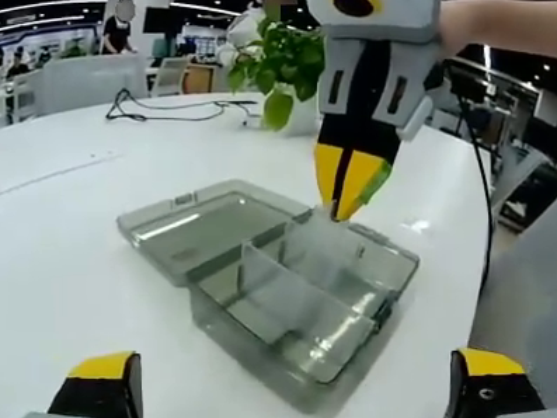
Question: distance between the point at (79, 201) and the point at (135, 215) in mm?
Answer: 138 mm.

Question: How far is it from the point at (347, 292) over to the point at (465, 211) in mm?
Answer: 386 mm.

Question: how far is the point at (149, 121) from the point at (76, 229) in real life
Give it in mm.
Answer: 519 mm.

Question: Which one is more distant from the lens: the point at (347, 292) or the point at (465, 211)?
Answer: The point at (465, 211).

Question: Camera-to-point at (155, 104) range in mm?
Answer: 917 mm.

